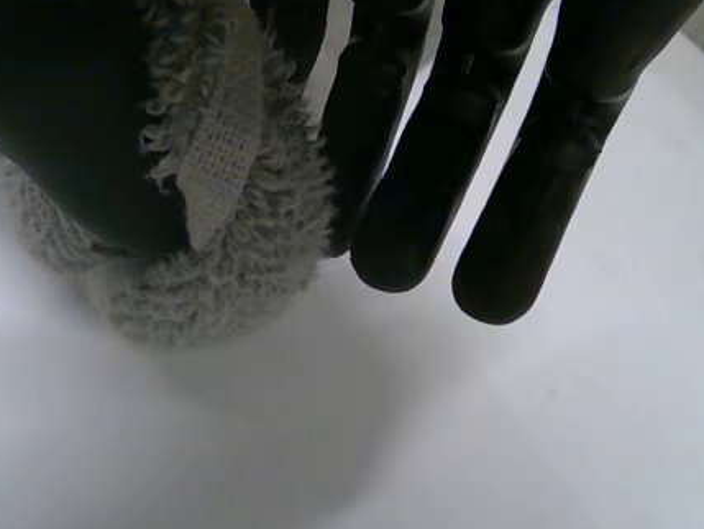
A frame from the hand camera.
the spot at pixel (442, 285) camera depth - 0.246 meters
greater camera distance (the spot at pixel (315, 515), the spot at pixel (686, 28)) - the spot at pixel (686, 28)
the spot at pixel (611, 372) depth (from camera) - 0.258 meters
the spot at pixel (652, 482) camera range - 0.232 meters
